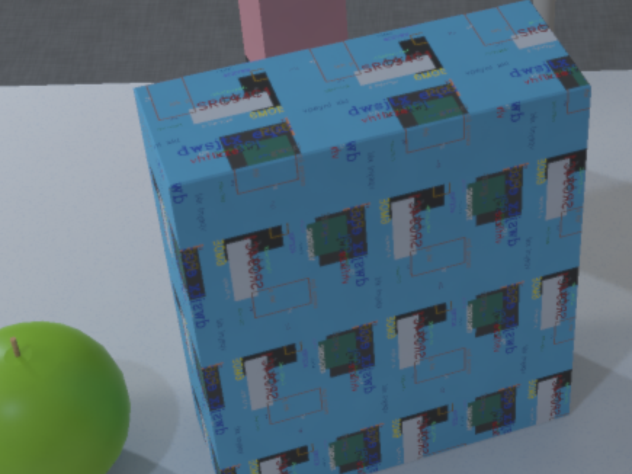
Prompt: Could you estimate how far the box at pixel x=372, y=246 is from the camera?
A. 38.3 cm
B. 60.6 cm
C. 24.2 cm
Response: B. 60.6 cm

Prompt: Could you estimate how far pixel x=166, y=352 is from the camera?
A. 76.8 cm
B. 46.7 cm
Response: A. 76.8 cm

Prompt: Depth reading at pixel x=276, y=260?
A. 59.6 cm
B. 126.6 cm
C. 268.7 cm
D. 28.1 cm
Response: A. 59.6 cm

Prompt: Depth to pixel x=247, y=371, please.
A. 138.7 cm
B. 63.3 cm
Response: B. 63.3 cm

Prompt: Based on this photo, what's the distance between the box at pixel x=372, y=246 and pixel x=112, y=391?
A. 14.7 cm
B. 28.3 cm
Response: A. 14.7 cm

